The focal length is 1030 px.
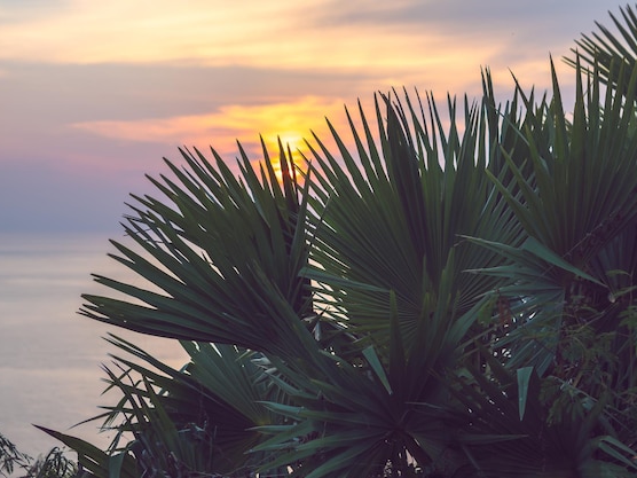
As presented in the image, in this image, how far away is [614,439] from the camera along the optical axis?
2856 mm

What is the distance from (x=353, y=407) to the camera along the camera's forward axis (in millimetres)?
3128

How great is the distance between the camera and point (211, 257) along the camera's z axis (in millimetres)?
3618

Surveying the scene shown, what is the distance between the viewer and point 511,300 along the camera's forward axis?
12.5ft

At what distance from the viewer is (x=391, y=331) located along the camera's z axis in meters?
3.04

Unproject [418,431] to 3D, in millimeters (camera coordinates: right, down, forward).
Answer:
(308, 592, 3171)

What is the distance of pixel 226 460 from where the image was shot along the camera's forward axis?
4032 millimetres

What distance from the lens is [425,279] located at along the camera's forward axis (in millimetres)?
3408

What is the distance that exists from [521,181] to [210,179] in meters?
1.19

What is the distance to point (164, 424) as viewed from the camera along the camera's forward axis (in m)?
3.65

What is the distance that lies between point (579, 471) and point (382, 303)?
3.31ft

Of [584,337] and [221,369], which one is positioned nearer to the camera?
[584,337]

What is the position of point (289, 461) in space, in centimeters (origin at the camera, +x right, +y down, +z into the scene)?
(-9, 69, 320)

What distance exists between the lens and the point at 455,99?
413cm

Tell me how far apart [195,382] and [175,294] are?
2.24 feet

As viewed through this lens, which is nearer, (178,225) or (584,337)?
(584,337)

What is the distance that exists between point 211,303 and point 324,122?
77cm

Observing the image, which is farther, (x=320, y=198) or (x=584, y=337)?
(x=320, y=198)

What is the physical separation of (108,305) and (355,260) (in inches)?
35.1

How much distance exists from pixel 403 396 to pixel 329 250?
32.7 inches

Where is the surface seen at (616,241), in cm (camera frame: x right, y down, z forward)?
(101, 1, 351)
